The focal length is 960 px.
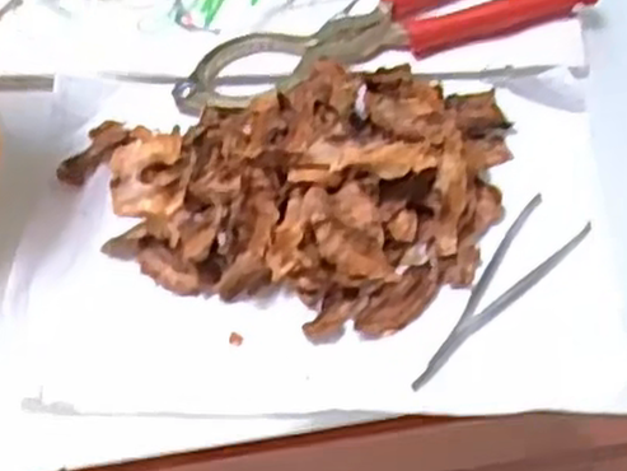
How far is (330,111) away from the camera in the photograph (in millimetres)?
313

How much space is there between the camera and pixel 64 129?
13.60 inches

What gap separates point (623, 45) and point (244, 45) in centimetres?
14.2

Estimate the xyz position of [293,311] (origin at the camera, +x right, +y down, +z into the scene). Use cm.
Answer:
(-0.6, 2.4, 29.8)

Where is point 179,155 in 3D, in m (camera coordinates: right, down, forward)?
(-0.045, -0.026, 0.321)

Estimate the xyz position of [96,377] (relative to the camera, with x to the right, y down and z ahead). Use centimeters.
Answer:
(-6.5, 4.3, 28.8)

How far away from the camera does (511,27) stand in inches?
14.24

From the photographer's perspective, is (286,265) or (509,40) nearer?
(286,265)

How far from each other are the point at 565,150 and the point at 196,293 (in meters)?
0.13

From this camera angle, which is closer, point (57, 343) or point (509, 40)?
point (57, 343)

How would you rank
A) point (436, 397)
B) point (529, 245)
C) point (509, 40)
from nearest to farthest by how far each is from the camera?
1. point (436, 397)
2. point (529, 245)
3. point (509, 40)

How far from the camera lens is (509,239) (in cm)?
30.7

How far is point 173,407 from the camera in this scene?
284mm

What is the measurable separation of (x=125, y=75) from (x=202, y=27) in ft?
0.12

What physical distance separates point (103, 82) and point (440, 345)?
16.3 cm

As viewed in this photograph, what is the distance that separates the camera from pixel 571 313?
11.51 inches

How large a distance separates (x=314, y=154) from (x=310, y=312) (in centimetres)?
4.9

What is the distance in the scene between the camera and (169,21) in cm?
37.7

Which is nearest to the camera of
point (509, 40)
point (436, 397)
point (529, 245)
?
point (436, 397)

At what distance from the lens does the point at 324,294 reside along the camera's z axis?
0.30 metres

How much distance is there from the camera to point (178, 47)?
1.209ft

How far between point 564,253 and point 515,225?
0.02m
